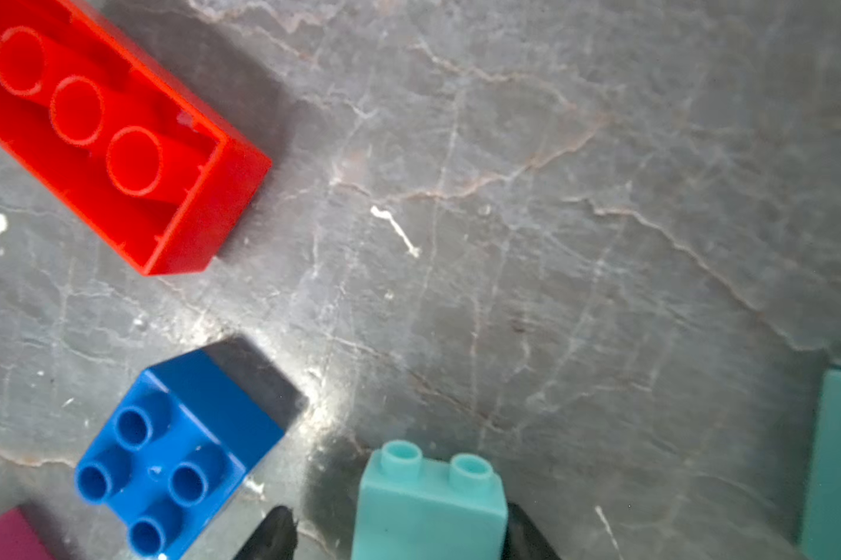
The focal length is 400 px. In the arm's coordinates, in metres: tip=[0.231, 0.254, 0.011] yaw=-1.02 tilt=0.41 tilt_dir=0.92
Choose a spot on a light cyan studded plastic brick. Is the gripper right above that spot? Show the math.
Light cyan studded plastic brick: pixel (426, 557)
Where the gripper would land: (398, 517)
Offset right in the picture: about 0.008 m
Offset up in the picture: about 0.000 m
Picture right, in the arm's axes = (cos(yaw), sin(yaw)) = (cos(-1.02), sin(-1.02)) = (0.523, -0.852)
Picture up, in the arm's axes = (-sin(yaw), cos(yaw)) = (0.852, 0.523)
Move = offset right * picture right + offset up * picture up = 0.008 * (0.523, -0.852) + 0.000 * (0.852, 0.523) = (0.004, -0.007) m
Goal = tip + move = (0.231, 0.254) + (0.004, -0.007) = (0.235, 0.247) m
Distance to move = sqrt(0.004^2 + (-0.007)^2) = 0.008 m
Lined up (within 0.02 m)? 0.008 < 0.02, so yes
